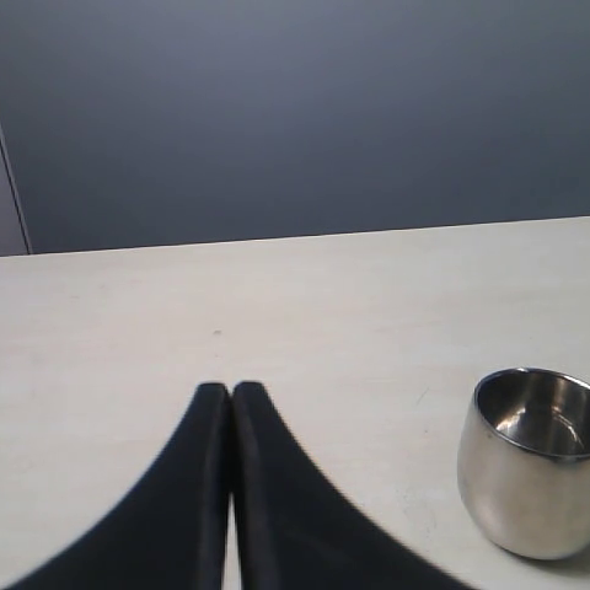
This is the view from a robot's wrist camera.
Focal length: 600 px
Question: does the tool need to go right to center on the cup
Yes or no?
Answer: yes

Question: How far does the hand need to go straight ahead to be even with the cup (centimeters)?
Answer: 14.6cm

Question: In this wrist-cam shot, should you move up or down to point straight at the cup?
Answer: down

